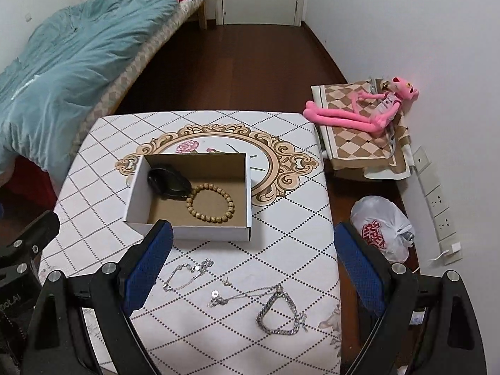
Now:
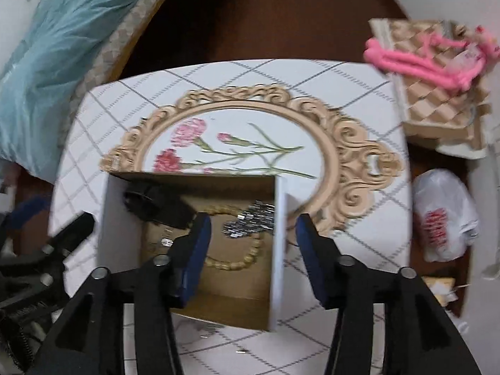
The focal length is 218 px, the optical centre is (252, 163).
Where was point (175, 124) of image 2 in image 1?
[177, 143]
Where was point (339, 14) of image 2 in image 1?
[289, 83]
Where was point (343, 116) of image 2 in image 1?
[281, 140]
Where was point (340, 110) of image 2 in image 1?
[279, 137]
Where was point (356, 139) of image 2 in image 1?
[288, 151]
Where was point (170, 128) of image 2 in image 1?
[174, 145]
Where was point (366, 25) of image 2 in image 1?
[310, 90]
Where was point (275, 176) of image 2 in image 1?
[245, 154]
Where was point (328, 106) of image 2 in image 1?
[271, 135]
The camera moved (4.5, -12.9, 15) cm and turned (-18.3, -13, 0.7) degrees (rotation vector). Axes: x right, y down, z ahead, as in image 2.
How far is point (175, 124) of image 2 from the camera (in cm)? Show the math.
In image 1: (177, 143)
Lens distortion: small
With the camera's turn undone = (177, 143) rotated by (18.3, 13, -0.7) degrees = (225, 72)
Shift in y = 72 − 124 = -52 px
Pixels from centre = 72 − 163 = -91 px
Depth = (focal length × move down − pixels from centre × move ahead) ÷ shift = (218 × (-12.9) − (-91) × 15) ÷ (-52) = (-2812.2 − (-1365)) ÷ (-52) = -1447.2 ÷ (-52) = 27.8 cm
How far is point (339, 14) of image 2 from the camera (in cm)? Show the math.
In image 1: (289, 83)
Lens distortion: too large to triangulate
Estimated depth ≈ 89.5 cm
